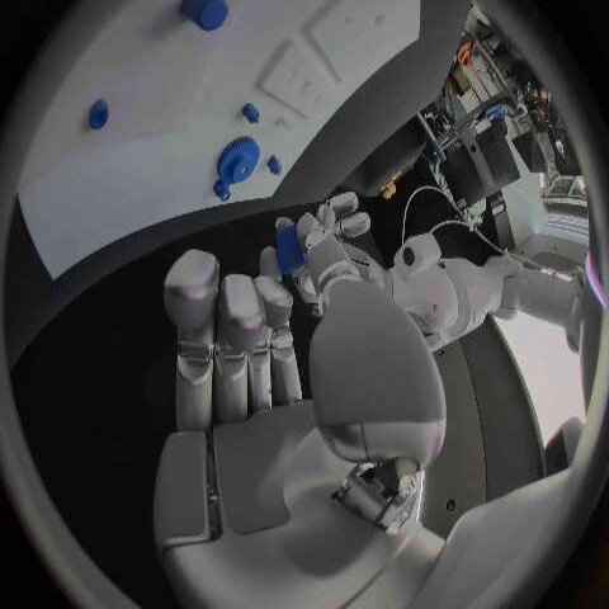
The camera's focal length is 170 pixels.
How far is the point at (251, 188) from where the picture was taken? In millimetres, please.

277 millimetres

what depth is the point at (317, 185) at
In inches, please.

19.9 inches

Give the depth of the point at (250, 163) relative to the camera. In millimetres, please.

190 millimetres

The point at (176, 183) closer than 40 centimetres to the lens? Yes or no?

yes

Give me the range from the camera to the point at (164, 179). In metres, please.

0.130 metres

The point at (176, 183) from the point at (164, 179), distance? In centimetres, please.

1.9 centimetres

